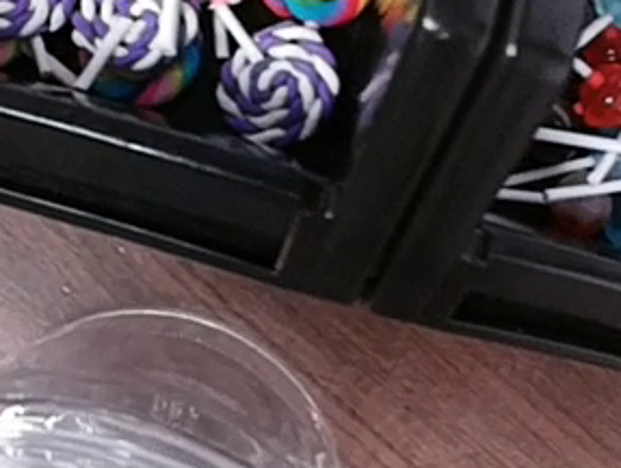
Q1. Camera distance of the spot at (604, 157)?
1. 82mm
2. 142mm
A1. 2. 142mm

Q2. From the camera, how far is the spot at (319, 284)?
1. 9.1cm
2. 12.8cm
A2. 2. 12.8cm

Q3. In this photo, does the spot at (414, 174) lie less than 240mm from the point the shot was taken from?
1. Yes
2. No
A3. 1. Yes

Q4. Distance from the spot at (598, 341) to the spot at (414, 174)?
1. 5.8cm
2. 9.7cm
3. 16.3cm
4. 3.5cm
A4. 1. 5.8cm

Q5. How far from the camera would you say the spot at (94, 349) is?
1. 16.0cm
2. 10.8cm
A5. 1. 16.0cm

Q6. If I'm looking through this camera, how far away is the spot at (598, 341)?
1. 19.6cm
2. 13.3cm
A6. 2. 13.3cm

